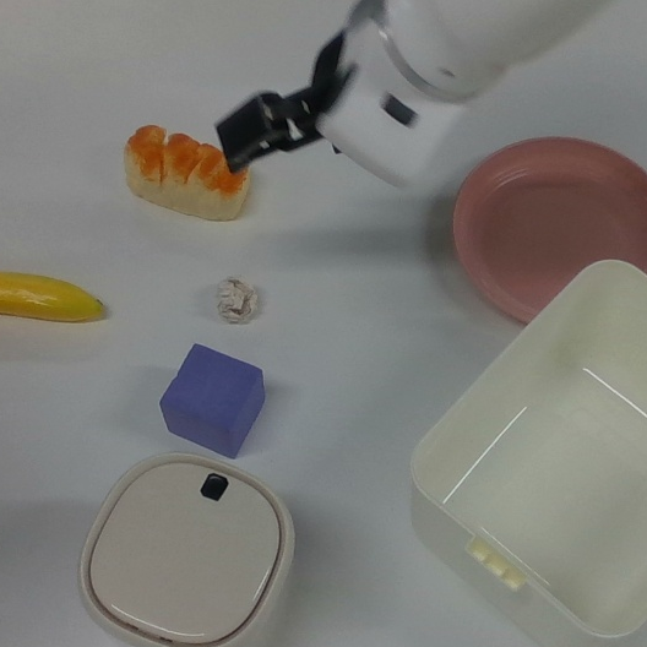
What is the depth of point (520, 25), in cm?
55.9
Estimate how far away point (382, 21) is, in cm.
61.9
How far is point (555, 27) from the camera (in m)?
0.56
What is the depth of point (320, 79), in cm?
69.5
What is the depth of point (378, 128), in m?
0.62
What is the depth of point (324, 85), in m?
0.69
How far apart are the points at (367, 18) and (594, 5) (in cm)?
14.2
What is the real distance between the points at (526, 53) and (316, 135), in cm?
19.0
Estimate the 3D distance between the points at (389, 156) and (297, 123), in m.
0.12
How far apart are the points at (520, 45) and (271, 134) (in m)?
0.19
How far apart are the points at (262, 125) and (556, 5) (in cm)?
22.7
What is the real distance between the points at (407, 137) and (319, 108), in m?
0.10
